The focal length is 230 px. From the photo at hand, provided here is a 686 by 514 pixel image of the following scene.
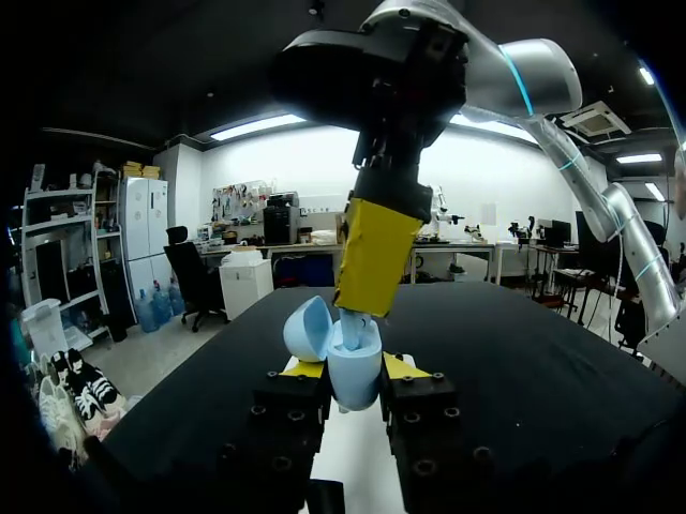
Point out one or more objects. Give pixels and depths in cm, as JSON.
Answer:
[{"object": "light-blue plastic earbud case", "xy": [354, 369], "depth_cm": 8.4}]

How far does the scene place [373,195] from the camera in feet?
0.23

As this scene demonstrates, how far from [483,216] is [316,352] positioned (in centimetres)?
321.5

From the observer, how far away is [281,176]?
295.0cm

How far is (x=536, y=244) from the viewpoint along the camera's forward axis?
2245 millimetres

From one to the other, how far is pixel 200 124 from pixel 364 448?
4030 millimetres

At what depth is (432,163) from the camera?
2.83 m

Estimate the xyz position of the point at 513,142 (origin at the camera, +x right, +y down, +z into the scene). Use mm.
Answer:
(2574, -2104, 2652)

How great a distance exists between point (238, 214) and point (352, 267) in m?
3.58

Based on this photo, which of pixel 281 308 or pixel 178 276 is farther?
pixel 178 276

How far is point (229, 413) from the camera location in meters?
0.17

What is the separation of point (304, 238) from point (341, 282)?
9.230ft

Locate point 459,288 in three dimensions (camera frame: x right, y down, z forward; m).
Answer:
(0.280, 0.053, 0.587)

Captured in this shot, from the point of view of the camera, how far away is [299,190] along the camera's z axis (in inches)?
116.97

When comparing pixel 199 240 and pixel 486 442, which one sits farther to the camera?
pixel 199 240

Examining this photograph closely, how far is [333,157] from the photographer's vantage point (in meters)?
2.90

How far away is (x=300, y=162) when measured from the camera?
2.92 meters

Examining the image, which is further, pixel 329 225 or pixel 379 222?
pixel 329 225
